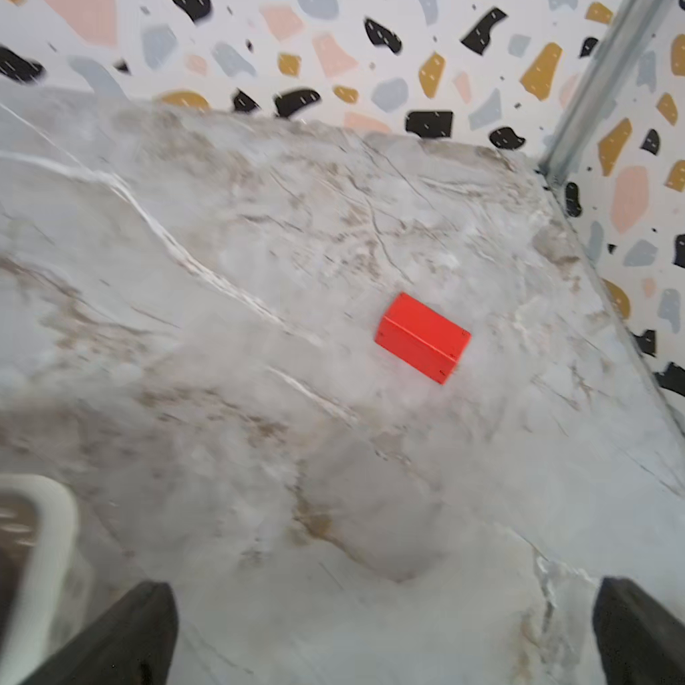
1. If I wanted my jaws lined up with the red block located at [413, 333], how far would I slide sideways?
Right: 1.4 centimeters
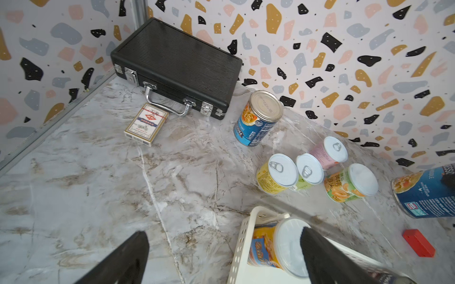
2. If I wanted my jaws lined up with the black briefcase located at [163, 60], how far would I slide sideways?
Left: 15.3 centimeters
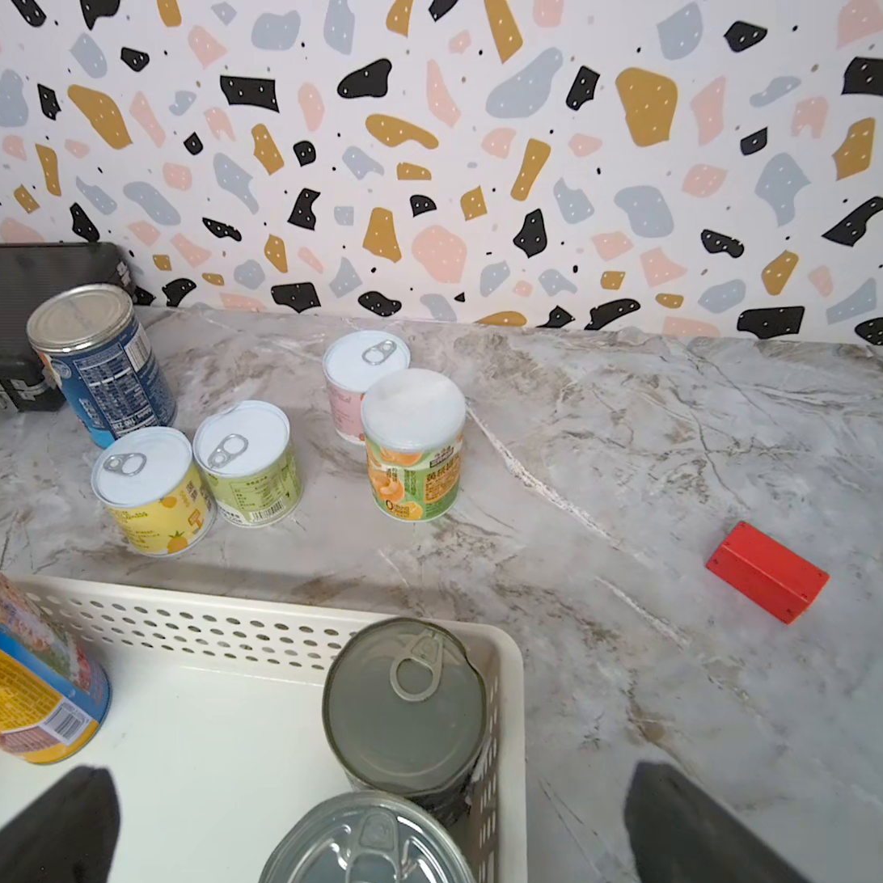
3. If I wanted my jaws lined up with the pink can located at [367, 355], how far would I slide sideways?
Left: 1.1 centimeters
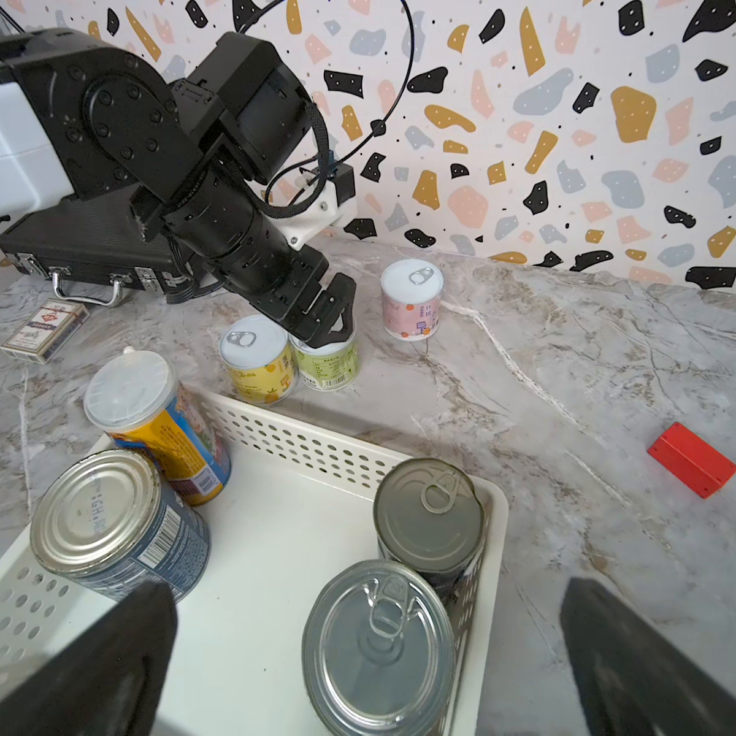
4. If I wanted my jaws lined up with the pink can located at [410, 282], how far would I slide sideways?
Right: 4.2 centimeters
